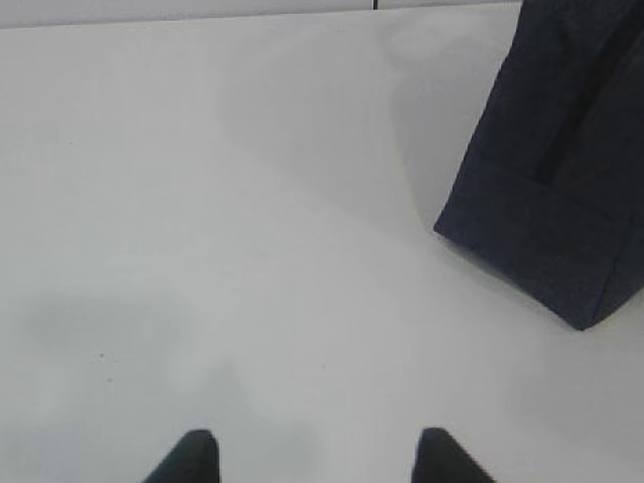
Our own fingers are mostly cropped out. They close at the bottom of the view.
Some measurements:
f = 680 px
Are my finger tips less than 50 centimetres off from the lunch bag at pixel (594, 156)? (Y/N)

Y

